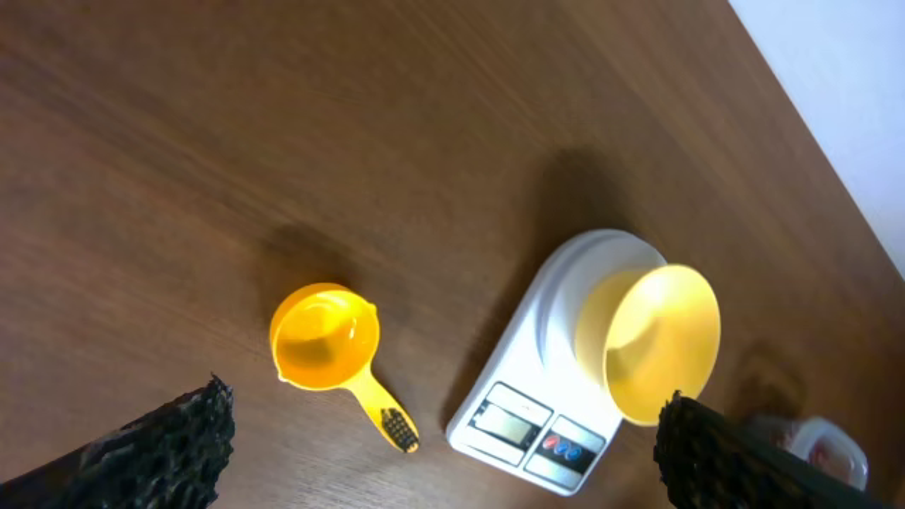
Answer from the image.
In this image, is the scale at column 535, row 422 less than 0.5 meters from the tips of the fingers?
Yes.
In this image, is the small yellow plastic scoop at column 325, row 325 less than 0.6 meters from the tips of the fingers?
Yes.
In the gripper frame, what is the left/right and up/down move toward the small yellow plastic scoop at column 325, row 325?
Left: 0.084 meters, down: 0.104 meters.
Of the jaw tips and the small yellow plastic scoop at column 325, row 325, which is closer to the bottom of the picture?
The jaw tips.
